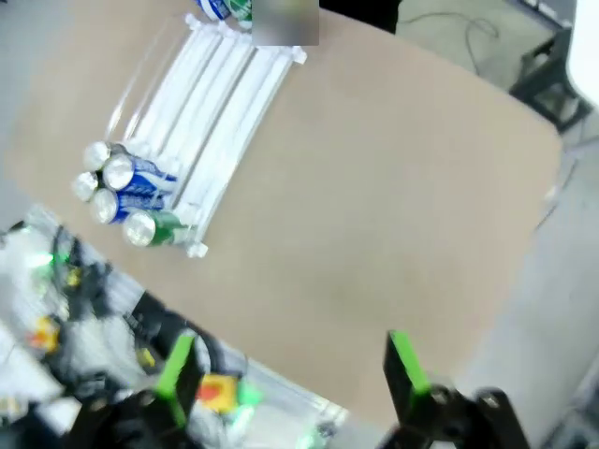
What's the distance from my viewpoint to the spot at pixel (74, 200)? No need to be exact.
About 611 millimetres.
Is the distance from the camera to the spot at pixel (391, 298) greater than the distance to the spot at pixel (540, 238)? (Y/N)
N.
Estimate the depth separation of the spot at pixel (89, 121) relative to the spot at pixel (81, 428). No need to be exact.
About 528 millimetres.
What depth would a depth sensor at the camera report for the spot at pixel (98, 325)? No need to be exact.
About 776 millimetres.
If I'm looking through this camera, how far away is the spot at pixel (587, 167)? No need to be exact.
About 1196 millimetres.
